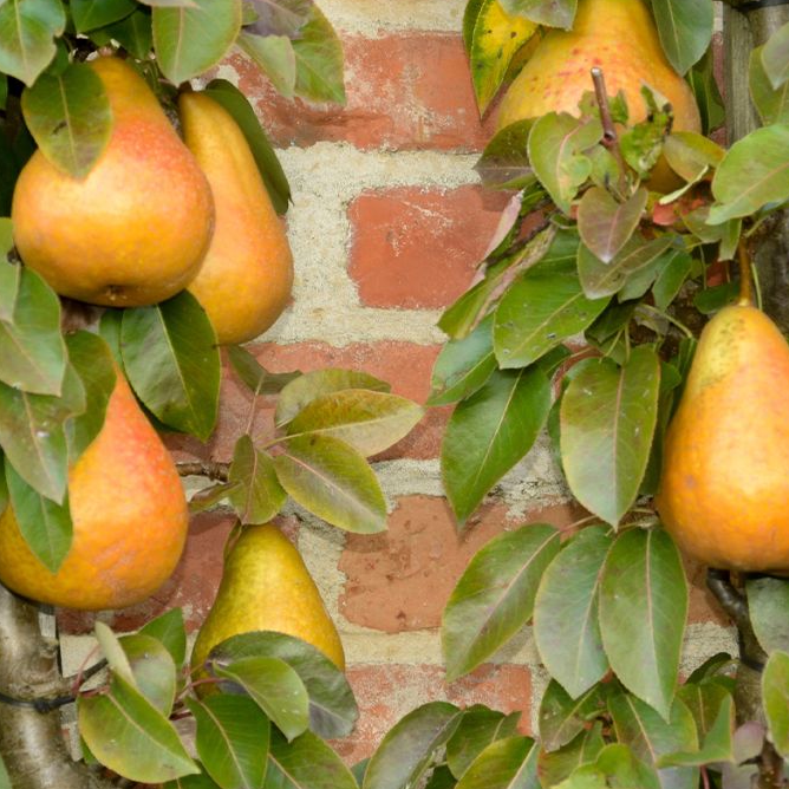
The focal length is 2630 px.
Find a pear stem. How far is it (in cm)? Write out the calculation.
Position in the image: (744, 272)
Endpoints: (742, 232), (747, 306)
Span in the image = sqrt((747 - 742)^2 + (306 - 232)^2) = 74 px
True span: about 3.3 cm
Depth = focal length * true span / span in the image = 2630 * 3.3 / 74 = 117.3 cm
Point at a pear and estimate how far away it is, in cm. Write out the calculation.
Position in the image: (754, 456)
Endpoints: (728, 308), (776, 574)
Span in the image = sqrt((776 - 728)^2 + (574 - 308)^2) = 270 px
True span: about 11.6 cm
Depth = focal length * true span / span in the image = 2630 * 11.6 / 270 = 113.0 cm
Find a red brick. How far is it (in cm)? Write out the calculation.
Position in the image: (383, 99)
Endpoints: (254, 106), (469, 92)
Span in the image = sqrt((469 - 254)^2 + (106 - 92)^2) = 215 px
True span: about 11.4 cm
Depth = focal length * true span / span in the image = 2630 * 11.4 / 215 = 139.5 cm
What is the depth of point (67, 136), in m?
1.099
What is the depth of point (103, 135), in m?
1.101
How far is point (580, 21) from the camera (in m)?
1.223
